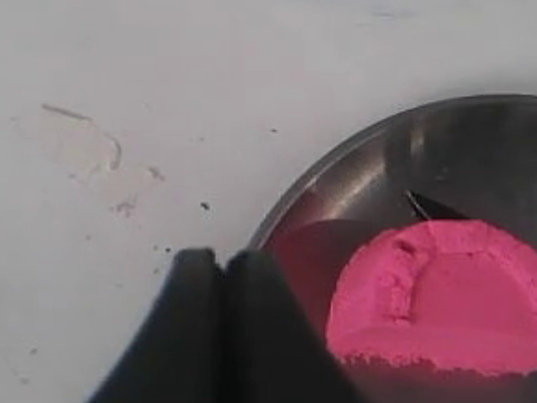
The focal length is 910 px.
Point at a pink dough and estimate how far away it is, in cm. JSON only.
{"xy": [445, 296], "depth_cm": 27.5}
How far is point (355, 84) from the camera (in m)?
0.345
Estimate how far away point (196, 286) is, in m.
0.104
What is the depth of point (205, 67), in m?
0.334
